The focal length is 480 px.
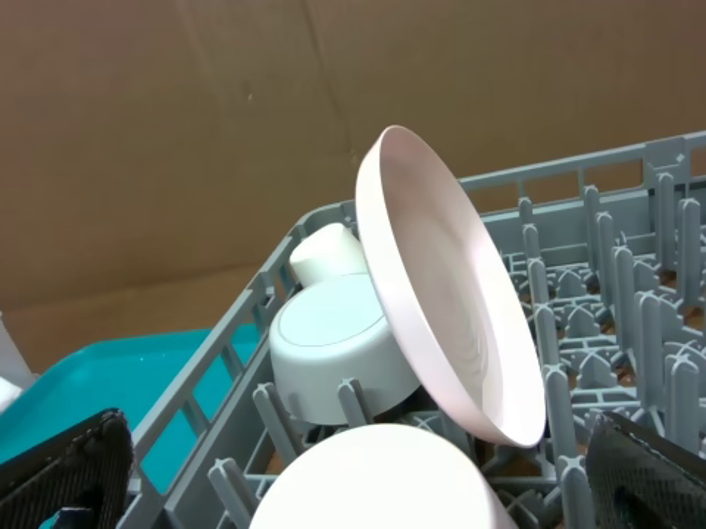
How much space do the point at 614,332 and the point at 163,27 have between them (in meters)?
0.580

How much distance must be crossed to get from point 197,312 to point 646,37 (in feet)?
1.940

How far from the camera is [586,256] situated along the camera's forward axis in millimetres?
438

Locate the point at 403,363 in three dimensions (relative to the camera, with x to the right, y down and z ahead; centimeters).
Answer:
(3.1, 6.1, 29.2)

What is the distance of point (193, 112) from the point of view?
61.3 centimetres

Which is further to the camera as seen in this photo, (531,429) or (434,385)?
(531,429)

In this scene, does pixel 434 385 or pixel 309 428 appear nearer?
pixel 434 385

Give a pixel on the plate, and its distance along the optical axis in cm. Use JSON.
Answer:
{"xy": [458, 279], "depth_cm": 32.1}

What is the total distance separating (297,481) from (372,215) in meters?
0.114

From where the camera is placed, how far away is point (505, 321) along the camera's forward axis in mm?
324

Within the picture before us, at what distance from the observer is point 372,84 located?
551 mm

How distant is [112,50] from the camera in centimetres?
59.6

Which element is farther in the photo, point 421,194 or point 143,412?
point 143,412

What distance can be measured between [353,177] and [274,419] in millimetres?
382

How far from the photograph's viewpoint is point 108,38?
1.935ft

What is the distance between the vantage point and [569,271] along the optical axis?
41.1 cm

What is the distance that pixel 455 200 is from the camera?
13.09 inches

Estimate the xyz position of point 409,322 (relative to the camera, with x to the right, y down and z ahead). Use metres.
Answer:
(0.022, 0.023, 0.186)
